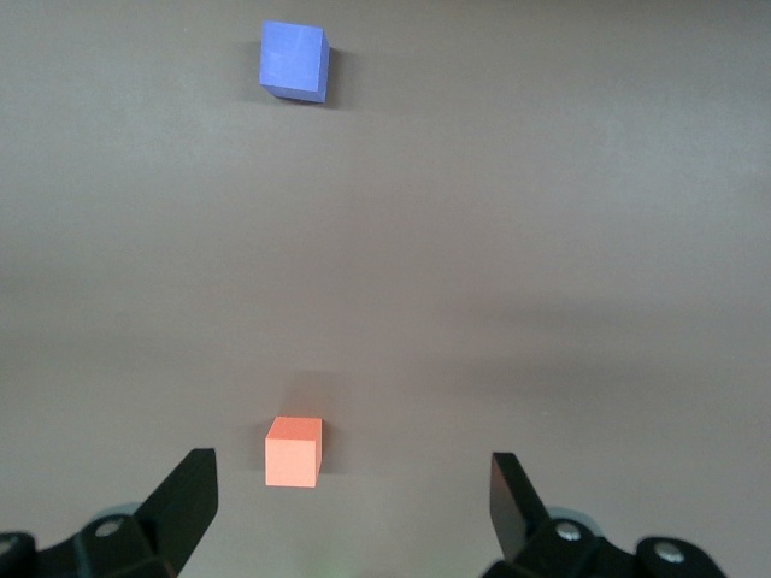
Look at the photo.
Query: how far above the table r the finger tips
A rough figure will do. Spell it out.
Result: Forty-one centimetres
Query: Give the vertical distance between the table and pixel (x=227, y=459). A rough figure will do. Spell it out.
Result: Zero centimetres
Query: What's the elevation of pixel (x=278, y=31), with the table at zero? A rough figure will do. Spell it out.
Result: Six centimetres
